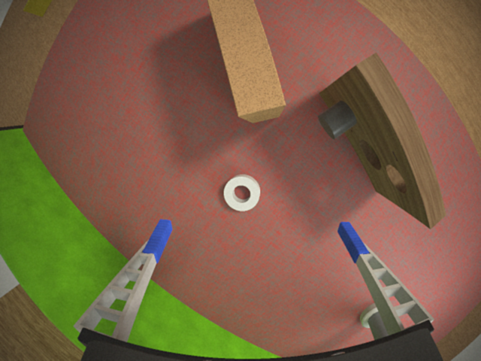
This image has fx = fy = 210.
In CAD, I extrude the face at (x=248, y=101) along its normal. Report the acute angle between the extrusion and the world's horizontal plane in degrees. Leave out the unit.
90
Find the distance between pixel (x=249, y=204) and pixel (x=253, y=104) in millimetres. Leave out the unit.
215
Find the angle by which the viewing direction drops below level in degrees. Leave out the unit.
75
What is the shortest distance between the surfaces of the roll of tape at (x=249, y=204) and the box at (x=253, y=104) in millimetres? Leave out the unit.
91
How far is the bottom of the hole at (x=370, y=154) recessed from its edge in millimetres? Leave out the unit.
15
